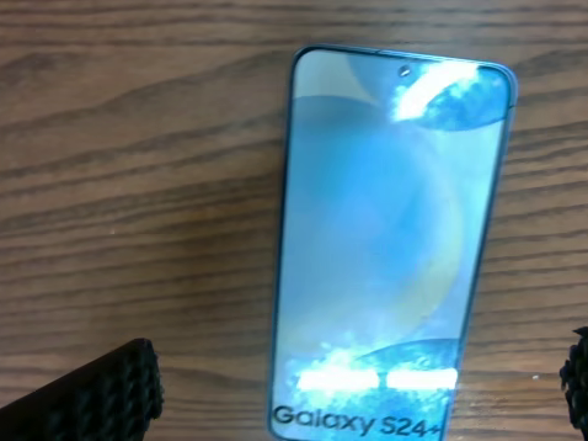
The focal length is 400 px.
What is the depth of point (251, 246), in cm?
15.5
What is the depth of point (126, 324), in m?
0.163
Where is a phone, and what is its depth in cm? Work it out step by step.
Location: (401, 115)
Edge pixels: (280, 240), (480, 256)
Size in pixels = sqrt((480 - 280)**2 + (256 - 240)**2) = 201 px
True size ~ 7.3 cm
Distance from the camera = focal length * true size / size in pixels = 400 * 7.3 / 201 = 14.5 cm
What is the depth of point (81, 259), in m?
0.156
